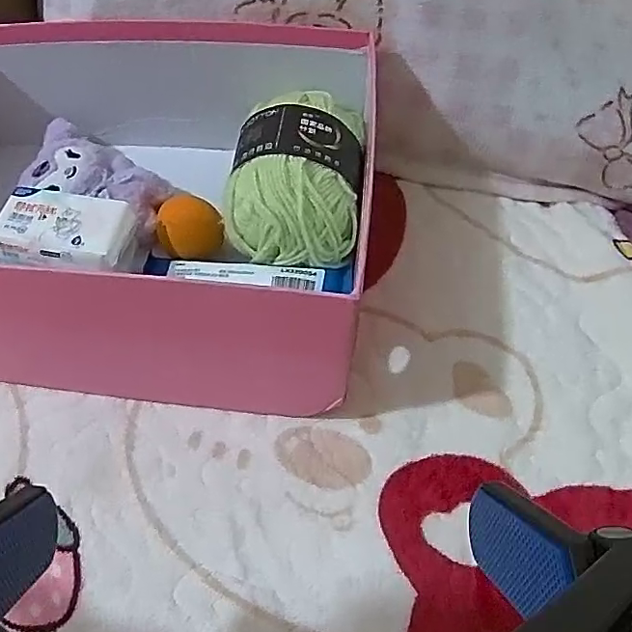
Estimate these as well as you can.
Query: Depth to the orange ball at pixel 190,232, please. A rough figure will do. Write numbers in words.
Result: Forty-one centimetres.
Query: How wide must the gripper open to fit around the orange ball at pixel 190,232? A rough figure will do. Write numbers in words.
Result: Four centimetres.
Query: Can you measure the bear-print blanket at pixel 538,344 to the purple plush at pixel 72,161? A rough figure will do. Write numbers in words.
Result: Thirty centimetres.
